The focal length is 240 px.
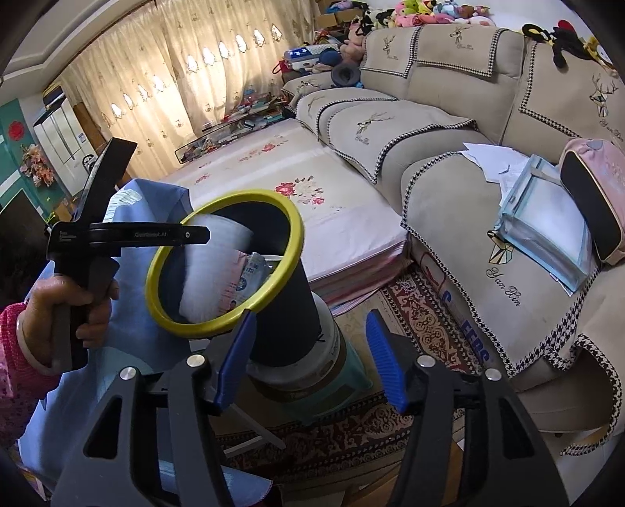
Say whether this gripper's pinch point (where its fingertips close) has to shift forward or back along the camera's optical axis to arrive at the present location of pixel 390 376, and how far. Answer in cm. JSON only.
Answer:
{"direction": "back", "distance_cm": 5.4}

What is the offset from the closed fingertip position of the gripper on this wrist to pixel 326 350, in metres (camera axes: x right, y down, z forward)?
(0.029, 0.139, 0.292)

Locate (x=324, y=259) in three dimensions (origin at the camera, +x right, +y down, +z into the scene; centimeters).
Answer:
(4.8, 1.6, 84.5)

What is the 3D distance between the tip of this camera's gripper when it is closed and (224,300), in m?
0.20

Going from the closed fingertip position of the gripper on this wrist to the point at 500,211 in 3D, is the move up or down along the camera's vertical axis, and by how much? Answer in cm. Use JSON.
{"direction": "up", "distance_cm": 12.7}

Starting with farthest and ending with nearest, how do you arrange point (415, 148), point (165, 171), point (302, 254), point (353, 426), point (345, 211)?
point (165, 171) → point (345, 211) → point (302, 254) → point (415, 148) → point (353, 426)

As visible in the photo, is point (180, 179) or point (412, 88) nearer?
point (412, 88)

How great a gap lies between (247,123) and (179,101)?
0.94 m

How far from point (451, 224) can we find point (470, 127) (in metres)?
0.62

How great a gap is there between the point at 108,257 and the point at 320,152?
1.45 meters

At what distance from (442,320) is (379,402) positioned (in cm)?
37.4

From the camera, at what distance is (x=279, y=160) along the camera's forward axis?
149.3cm

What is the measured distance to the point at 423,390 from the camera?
0.06m

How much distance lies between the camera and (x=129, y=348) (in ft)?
0.62

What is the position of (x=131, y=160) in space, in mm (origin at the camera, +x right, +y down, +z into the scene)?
(-2149, -1145, 2126)

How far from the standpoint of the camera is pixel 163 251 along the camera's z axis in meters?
0.32

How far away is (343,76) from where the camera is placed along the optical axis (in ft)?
5.03

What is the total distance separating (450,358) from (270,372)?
2.084 ft

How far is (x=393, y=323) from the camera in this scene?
824 mm

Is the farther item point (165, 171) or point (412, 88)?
point (165, 171)

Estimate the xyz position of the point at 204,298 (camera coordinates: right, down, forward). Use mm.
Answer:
(-136, 55, 283)

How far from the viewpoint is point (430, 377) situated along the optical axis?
6.4cm

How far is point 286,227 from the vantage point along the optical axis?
0.33 meters

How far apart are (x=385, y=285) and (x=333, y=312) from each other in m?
0.24

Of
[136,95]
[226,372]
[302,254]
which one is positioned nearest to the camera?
[226,372]

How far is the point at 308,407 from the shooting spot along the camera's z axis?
0.54m

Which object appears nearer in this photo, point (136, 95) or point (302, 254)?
point (302, 254)
